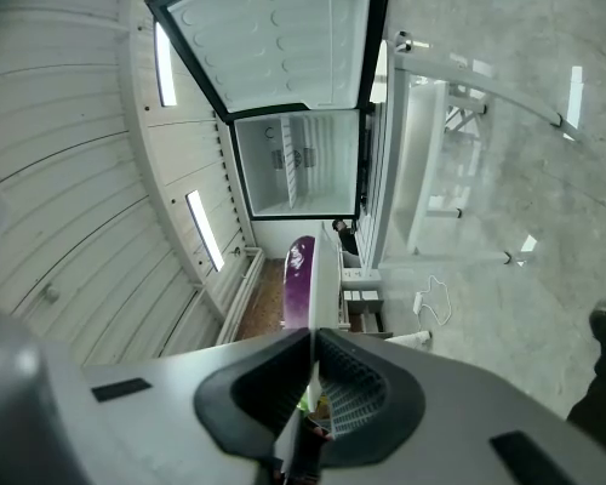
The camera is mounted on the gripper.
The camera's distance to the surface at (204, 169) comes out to 2.75 m.
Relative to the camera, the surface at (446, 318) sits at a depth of 1.13 m.
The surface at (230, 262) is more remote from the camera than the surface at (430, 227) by 2.25 m.
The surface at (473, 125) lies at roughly 0.76 m from the camera.
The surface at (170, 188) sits 2.08 m from the camera.
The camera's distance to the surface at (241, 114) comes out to 0.50 m.
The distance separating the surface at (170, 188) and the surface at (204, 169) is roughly 0.84 m.
